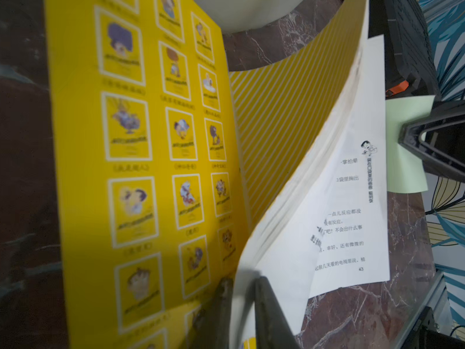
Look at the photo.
If the camera pans left, will the sticky note at pixel x=408, y=163 drift toward the middle of the frame? -> no
If the image were cropped to keep only x >= width / 2, would the part of the yellow cover at pixel x=145, y=151 be cut out? -> yes
If this photo were cut into a left photo and a right photo, which one, left or right, would the sticky note at pixel x=408, y=163 mostly be missing from? -> left
